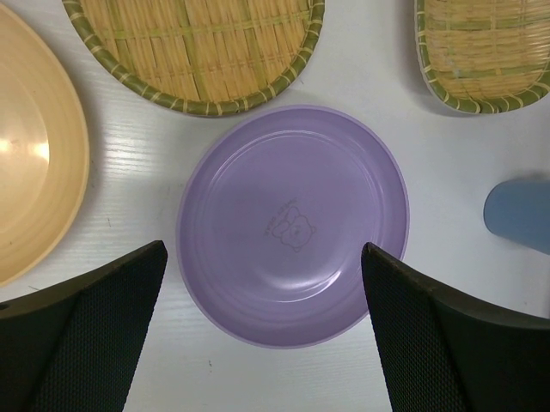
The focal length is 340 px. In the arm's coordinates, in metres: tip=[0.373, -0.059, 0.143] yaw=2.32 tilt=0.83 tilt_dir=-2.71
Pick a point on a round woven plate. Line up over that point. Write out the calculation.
Round woven plate: pixel (203, 57)
Going straight down, the gripper lands at: (217, 213)
Error right in the image: about -0.011 m
Error up in the image: about 0.115 m
Image right, in the arm's axes = (cos(yaw), sin(yaw)) = (cos(2.32), sin(2.32)) = (-0.681, 0.732)
Image up, in the arm's axes = (-sin(yaw), cos(yaw)) = (-0.732, -0.681)
Move = error right * image right + error up * image up = -0.011 * (-0.681, 0.732) + 0.115 * (-0.732, -0.681) = (-0.077, -0.086) m
New position = tip + move = (0.373, -0.059) + (-0.077, -0.086) = (0.296, -0.145) m
Distance to move = sqrt((-0.077)^2 + (-0.086)^2) = 0.115 m
Lined up before moving (within 0.02 m)? 0.115 >= 0.02, so no
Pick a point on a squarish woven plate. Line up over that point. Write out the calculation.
Squarish woven plate: pixel (484, 49)
Going straight down, the gripper lands at: (217, 213)
Error right in the image: about 0.252 m
Error up in the image: about 0.149 m
Image right, in the arm's axes = (cos(yaw), sin(yaw)) = (cos(2.32), sin(2.32)) = (-0.681, 0.732)
Image up, in the arm's axes = (-sin(yaw), cos(yaw)) = (-0.732, -0.681)
Move = error right * image right + error up * image up = 0.252 * (-0.681, 0.732) + 0.149 * (-0.732, -0.681) = (-0.281, 0.083) m
New position = tip + move = (0.373, -0.059) + (-0.281, 0.083) = (0.092, 0.024) m
Distance to move = sqrt((-0.281)^2 + 0.083^2) = 0.293 m
Lined up before moving (within 0.02 m)? 0.293 >= 0.02, so no
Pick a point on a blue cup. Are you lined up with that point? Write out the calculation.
Blue cup: pixel (516, 214)
Going straight down, the gripper lands at: (217, 213)
Error right in the image: about 0.280 m
Error up in the image: about -0.007 m
Image right, in the arm's axes = (cos(yaw), sin(yaw)) = (cos(2.32), sin(2.32)) = (-0.681, 0.732)
Image up, in the arm's axes = (-sin(yaw), cos(yaw)) = (-0.732, -0.681)
Move = error right * image right + error up * image up = 0.280 * (-0.681, 0.732) + (-0.007) * (-0.732, -0.681) = (-0.186, 0.210) m
New position = tip + move = (0.373, -0.059) + (-0.186, 0.210) = (0.187, 0.151) m
Distance to move = sqrt((-0.186)^2 + 0.210^2) = 0.281 m
Lined up (within 0.02 m)? 0.281 >= 0.02, so no
